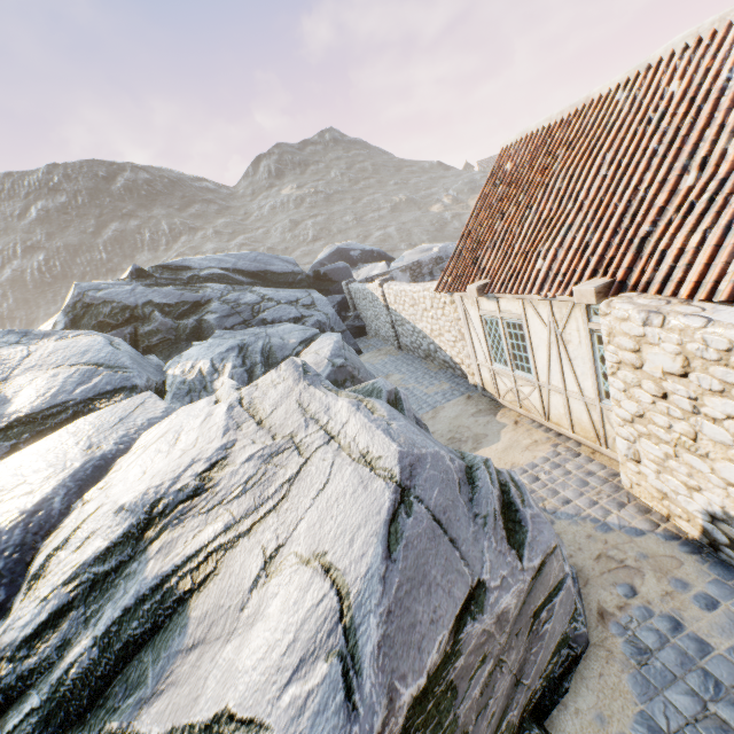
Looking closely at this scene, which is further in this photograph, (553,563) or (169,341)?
(169,341)

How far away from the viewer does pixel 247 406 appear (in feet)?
15.9

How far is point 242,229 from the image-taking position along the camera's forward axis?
79.0 m

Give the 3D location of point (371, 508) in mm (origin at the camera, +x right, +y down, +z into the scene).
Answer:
(31, 1098, 2844)

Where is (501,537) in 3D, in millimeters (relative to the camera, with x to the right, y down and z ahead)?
(1085, 1371, 2955)

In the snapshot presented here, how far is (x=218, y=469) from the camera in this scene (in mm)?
3881

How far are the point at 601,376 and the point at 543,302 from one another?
158 cm

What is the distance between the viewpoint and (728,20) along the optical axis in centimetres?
512

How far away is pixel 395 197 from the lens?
260 ft

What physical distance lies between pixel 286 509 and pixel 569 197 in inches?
278

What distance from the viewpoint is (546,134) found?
8250mm

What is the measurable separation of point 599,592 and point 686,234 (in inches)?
176

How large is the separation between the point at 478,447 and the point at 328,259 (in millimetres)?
25263

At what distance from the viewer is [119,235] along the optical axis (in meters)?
75.3

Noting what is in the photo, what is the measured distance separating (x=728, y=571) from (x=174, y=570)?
5.92m

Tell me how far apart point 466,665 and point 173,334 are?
16897 mm

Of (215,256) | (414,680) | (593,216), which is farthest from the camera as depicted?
(215,256)

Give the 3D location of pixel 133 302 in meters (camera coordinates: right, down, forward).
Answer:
(-10.21, -2.84, 16.06)

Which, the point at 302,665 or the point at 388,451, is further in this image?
the point at 388,451

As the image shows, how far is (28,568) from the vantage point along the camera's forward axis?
13.3ft

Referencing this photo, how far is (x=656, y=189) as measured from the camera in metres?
5.11

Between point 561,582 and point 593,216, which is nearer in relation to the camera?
point 561,582

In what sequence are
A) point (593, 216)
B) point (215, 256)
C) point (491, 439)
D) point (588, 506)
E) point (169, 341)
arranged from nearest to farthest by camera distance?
1. point (588, 506)
2. point (593, 216)
3. point (491, 439)
4. point (169, 341)
5. point (215, 256)
